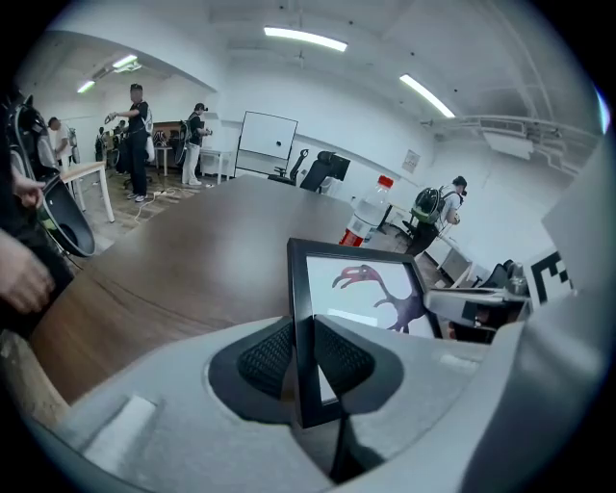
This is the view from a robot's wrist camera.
depth reading for point (340, 334) (millimetres) = 75
camera range gap point (256, 232) over point (231, 298) (millimetres) = 169
viewer distance to point (217, 258) (millimetres) = 256
relative depth point (392, 149) wrt point (276, 227) (millimetres) = 2541
